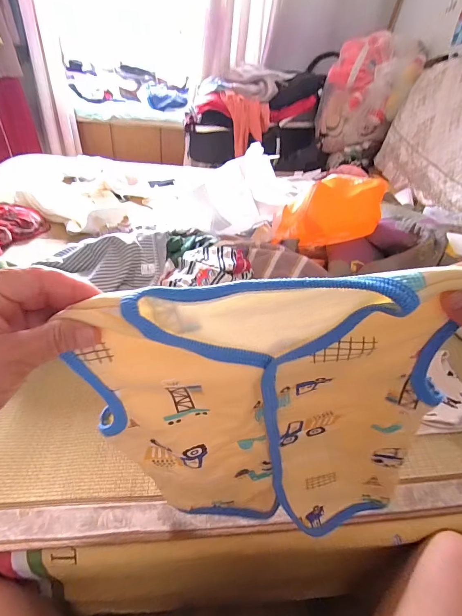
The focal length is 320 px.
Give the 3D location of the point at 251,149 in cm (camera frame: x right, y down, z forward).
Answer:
(5.9, -45.3, 92.5)

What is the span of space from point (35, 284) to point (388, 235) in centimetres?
105.9

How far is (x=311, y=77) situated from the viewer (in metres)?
1.785

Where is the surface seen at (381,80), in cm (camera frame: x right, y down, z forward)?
(77.0, -116.4, 166.4)

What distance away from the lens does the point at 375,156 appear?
6.111 ft

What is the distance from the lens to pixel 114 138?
227.3 cm

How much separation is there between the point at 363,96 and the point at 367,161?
33.1 cm

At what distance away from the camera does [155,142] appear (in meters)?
2.315

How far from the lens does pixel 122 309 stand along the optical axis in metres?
0.201

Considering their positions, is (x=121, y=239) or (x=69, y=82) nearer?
(x=121, y=239)

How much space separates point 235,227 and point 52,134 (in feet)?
5.720

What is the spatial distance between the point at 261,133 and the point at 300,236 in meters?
1.156

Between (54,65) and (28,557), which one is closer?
(28,557)

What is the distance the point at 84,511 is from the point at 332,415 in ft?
1.290

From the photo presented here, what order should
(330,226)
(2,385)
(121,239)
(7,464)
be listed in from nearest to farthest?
(2,385) → (7,464) → (121,239) → (330,226)

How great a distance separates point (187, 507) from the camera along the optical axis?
0.468 m

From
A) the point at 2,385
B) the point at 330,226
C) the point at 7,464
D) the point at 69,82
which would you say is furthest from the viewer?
the point at 69,82

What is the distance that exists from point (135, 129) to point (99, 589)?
2469 mm

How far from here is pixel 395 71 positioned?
1.637 m

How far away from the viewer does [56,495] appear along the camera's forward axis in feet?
1.625

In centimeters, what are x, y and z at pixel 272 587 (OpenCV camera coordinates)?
(8.0, 53.4, 62.1)

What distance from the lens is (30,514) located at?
469 mm

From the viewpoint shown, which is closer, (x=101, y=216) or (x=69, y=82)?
(x=101, y=216)
